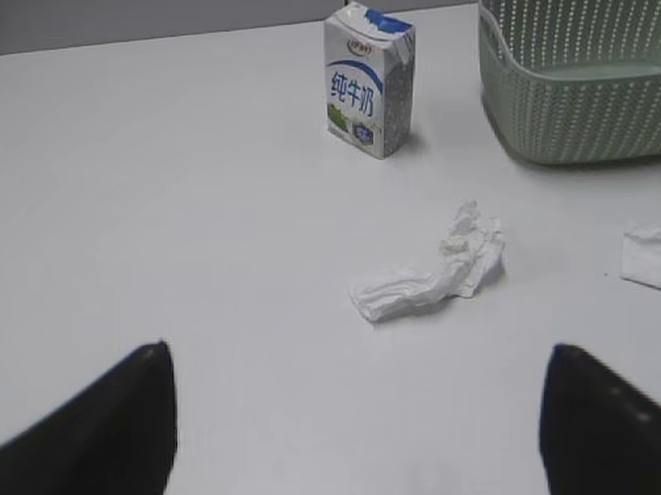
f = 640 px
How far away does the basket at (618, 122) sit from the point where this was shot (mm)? 461 millimetres from the camera.
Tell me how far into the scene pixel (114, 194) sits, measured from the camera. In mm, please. It's roughly 511 millimetres from the lens.
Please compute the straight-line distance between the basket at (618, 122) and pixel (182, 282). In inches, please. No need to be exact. That's roughly 13 inches.
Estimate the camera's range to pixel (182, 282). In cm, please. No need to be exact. Maybe 45 centimetres.
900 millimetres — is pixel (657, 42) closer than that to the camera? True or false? true
